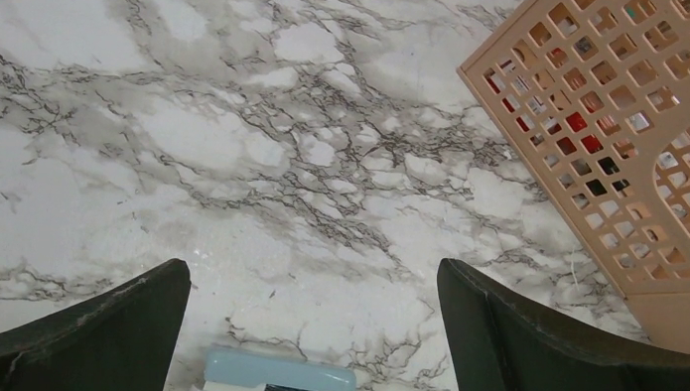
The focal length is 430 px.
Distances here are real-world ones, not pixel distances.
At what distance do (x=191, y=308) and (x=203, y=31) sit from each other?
219 millimetres

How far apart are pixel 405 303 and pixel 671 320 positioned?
8.81 inches

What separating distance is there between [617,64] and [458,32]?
0.162 m

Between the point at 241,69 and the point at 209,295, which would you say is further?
the point at 241,69

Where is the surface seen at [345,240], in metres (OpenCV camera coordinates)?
(0.000, 0.036, 0.336)

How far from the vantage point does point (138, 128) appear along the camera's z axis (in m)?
0.319

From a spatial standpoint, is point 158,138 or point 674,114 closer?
point 674,114

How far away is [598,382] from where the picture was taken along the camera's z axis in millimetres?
62

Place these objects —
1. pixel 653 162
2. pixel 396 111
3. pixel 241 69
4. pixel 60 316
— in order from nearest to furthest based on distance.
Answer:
pixel 60 316
pixel 653 162
pixel 241 69
pixel 396 111

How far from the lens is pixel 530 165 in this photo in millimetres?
389

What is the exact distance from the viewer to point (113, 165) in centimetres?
30.8

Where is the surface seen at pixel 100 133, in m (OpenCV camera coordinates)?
(-0.179, -0.045, 0.311)

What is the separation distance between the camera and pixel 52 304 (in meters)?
0.276

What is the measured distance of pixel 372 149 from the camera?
0.361m

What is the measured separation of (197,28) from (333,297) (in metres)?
0.241

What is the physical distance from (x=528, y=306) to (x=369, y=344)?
0.238 m

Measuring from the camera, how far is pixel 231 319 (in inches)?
11.84

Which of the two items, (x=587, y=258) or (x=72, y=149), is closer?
(x=72, y=149)

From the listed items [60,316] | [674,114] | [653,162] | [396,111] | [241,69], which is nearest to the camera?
[60,316]

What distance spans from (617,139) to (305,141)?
0.758ft

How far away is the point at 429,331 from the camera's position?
1.094 ft

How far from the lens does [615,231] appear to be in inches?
14.03

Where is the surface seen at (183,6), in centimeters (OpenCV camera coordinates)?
(-13.2, -15.4, 35.2)
